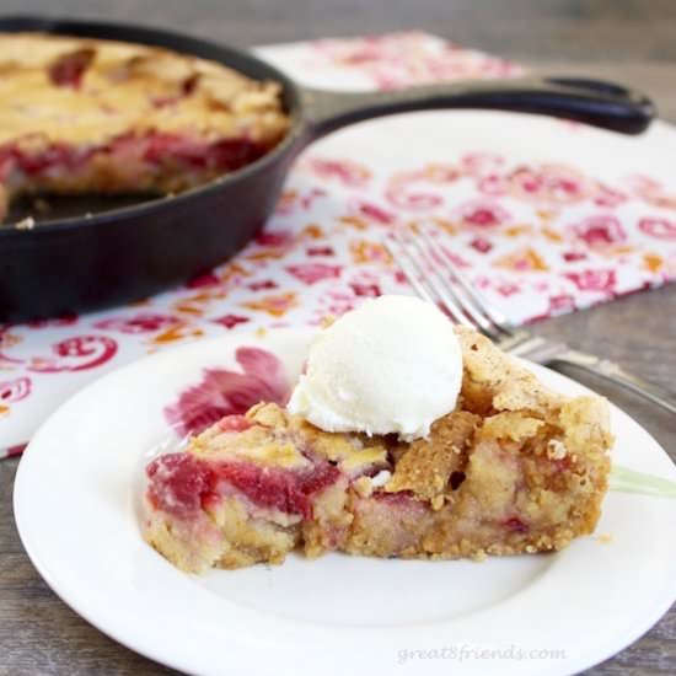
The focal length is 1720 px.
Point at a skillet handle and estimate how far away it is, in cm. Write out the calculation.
Location: (491, 97)
Endpoints: (304, 102), (650, 102)
Apparent span = 650 - 304 = 346 px
True span: about 12.0 cm
Depth = focal length * true span / apparent span = 1720 * 12.0 / 346 = 59.7 cm
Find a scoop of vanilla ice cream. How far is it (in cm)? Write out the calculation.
Location: (381, 370)
Endpoints: (288, 407), (457, 341)
Apparent span = sqrt((457 - 288)^2 + (407 - 341)^2) = 181 px
True span: about 4.3 cm
Depth = focal length * true span / apparent span = 1720 * 4.3 / 181 = 40.9 cm
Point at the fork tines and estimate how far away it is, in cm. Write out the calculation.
Location: (443, 278)
Endpoints: (393, 227), (502, 339)
Apparent span = sqrt((502 - 393)^2 + (339 - 227)^2) = 156 px
True span: about 5.0 cm
Depth = focal length * true span / apparent span = 1720 * 5.0 / 156 = 55.1 cm
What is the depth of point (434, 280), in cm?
55.6
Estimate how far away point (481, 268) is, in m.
0.579
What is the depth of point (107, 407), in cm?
43.7
